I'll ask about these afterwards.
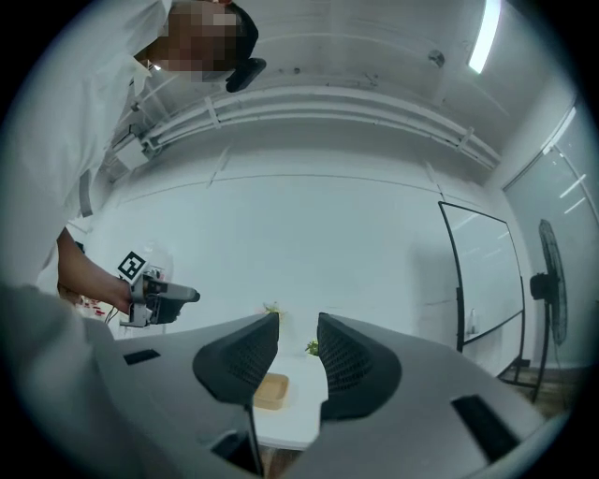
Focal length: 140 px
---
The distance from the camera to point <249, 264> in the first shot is 96 cm.
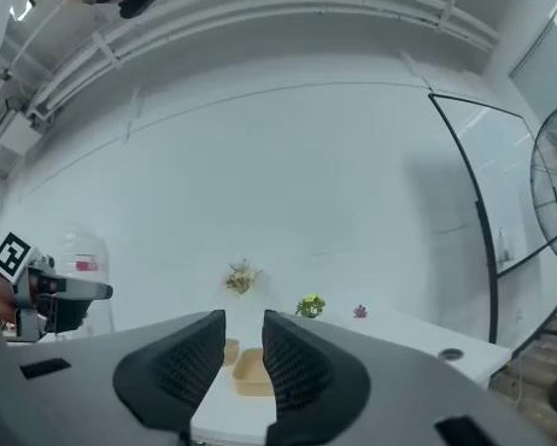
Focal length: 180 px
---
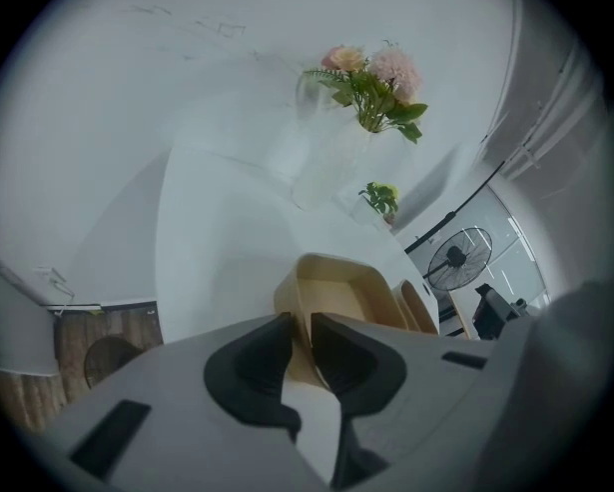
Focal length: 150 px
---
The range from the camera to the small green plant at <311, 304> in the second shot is 68 cm.
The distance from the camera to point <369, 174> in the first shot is 127 cm.
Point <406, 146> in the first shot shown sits 154 cm from the camera.
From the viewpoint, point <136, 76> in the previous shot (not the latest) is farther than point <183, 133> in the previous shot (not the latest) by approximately 24 cm.
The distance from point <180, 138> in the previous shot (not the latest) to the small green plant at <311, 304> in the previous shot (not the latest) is 126 cm.
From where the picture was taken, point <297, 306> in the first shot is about 85 cm away.
